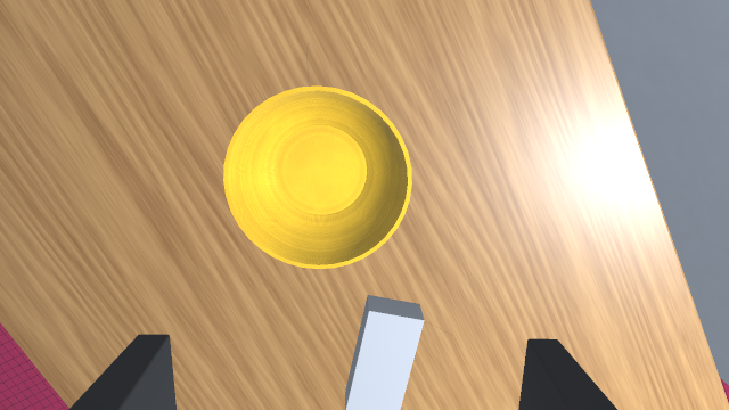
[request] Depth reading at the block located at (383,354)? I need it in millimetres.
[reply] 401 mm from the camera.
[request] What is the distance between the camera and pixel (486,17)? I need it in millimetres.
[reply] Looks like 358 mm.
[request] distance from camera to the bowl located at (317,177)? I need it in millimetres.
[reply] Around 383 mm.
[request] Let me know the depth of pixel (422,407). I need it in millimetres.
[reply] I'd estimate 449 mm.
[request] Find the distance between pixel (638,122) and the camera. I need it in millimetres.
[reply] 1012 mm or so.
